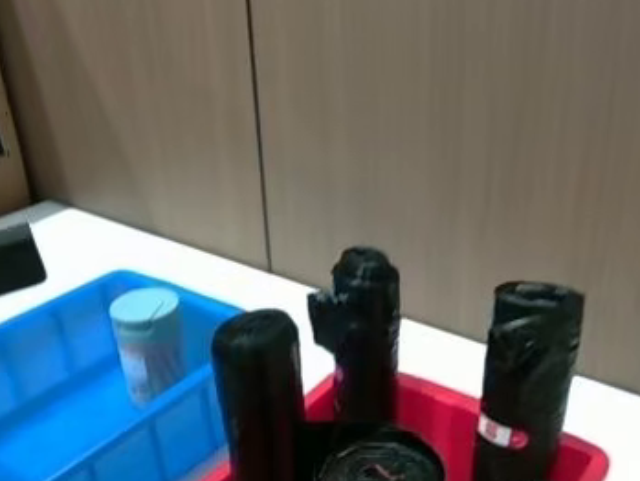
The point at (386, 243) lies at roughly 64.9 cm from the camera.
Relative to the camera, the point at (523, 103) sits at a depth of 52.3 cm.
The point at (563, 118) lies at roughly 50.8 cm from the camera.
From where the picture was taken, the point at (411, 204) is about 61.7 cm away.
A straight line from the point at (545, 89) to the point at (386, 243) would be 20.4 cm long.
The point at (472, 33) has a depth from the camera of 52.9 cm.
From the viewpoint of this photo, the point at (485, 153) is 55.7 cm away.
